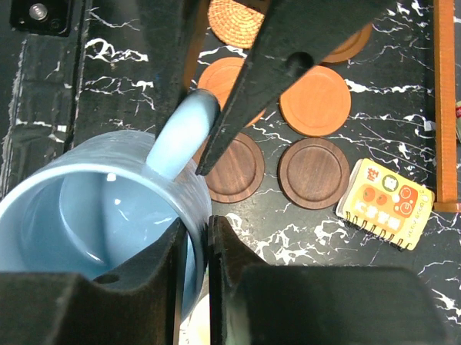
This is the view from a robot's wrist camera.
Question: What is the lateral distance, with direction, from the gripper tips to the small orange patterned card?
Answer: Right by 218mm

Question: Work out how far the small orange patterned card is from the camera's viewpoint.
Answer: Around 368mm

